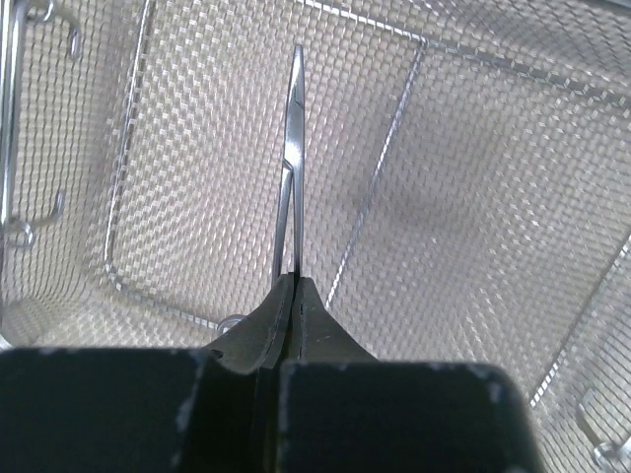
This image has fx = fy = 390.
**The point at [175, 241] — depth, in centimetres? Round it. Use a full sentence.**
In camera coordinates, the point at [175, 241] has a depth of 26 cm.

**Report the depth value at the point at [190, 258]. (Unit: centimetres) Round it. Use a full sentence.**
The distance from the camera to the point at [190, 258] is 26 cm.

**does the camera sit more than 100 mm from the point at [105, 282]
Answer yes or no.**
yes

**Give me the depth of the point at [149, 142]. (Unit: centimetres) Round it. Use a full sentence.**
The point at [149, 142] sits 24 cm from the camera.

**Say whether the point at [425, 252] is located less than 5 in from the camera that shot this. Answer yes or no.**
no

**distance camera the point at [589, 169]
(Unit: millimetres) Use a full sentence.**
From where the picture was taken, the point at [589, 169] is about 215 mm away.

